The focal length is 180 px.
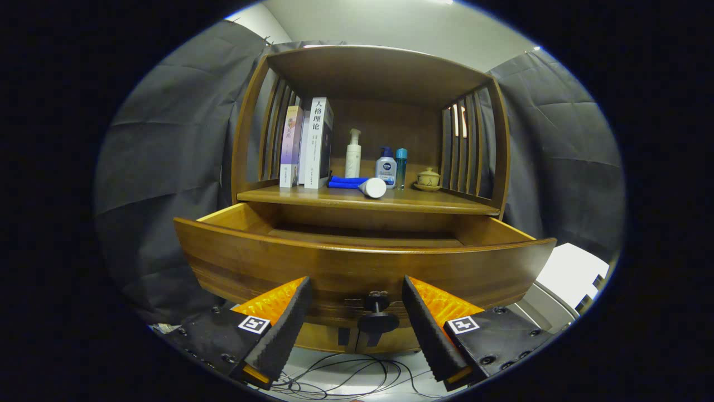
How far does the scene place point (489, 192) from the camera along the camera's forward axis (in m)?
0.914

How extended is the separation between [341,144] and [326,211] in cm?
29.2

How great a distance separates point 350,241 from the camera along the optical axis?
0.402 meters

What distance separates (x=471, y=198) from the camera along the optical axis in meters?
0.407

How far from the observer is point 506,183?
0.286 meters

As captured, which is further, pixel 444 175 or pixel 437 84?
pixel 444 175

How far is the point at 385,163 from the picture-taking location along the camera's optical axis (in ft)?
1.653

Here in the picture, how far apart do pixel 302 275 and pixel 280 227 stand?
1.095 ft

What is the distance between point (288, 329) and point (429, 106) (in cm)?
75.4

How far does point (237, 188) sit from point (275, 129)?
0.226 meters

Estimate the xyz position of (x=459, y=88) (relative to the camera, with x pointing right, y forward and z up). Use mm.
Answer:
(286, 353, 396)

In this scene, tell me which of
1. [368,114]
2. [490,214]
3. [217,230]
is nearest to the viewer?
[217,230]

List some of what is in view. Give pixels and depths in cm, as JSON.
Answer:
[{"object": "small blue-capped bottle", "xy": [386, 168], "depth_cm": 50.7}, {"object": "countertop", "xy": [446, 204], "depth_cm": 33.7}, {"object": "white cap", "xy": [376, 188], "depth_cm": 31.7}, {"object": "white pump bottle", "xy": [352, 153], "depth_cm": 50.5}, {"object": "saucer", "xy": [428, 188], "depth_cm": 52.6}, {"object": "dark round knob", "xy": [380, 317], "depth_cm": 10.8}]

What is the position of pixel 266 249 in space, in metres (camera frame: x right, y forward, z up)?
(-0.080, 0.138, -0.040)

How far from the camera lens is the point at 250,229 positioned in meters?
0.316

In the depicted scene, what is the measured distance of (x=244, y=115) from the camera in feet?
0.835

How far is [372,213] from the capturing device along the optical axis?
18.04 inches

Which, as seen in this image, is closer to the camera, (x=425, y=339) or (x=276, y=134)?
(x=425, y=339)
